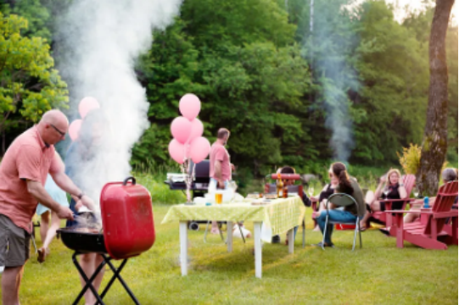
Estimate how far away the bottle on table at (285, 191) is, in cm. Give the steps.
Endpoints: (285, 183), (285, 197)
Real size ≈ 16.1 cm
Size in the image = 197 - 183 = 14 px
Focal length ≈ 550 px
Depth = focal length × real size / size in the image = 550 × 16.1 / 14 = 632.5 cm
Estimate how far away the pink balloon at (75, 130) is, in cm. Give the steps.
Endpoints: (78, 119), (72, 141)
Real size ≈ 29.9 cm
Size in the image = √((78 - 72)² + (141 - 119)²) = 23 px
Depth = focal length × real size / size in the image = 550 × 29.9 / 23 = 715.0 cm
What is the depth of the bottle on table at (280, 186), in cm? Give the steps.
Endpoints: (280, 173), (280, 197)
Real size ≈ 26.8 cm
Size in the image = 197 - 173 = 24 px
Depth = focal length × real size / size in the image = 550 × 26.8 / 24 = 614.2 cm
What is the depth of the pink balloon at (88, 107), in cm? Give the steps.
Endpoints: (79, 113), (97, 101)
Real size ≈ 27.7 cm
Size in the image = √((97 - 79)² + (113 - 101)²) = 22 px
Depth = focal length × real size / size in the image = 550 × 27.7 / 22 = 692.5 cm
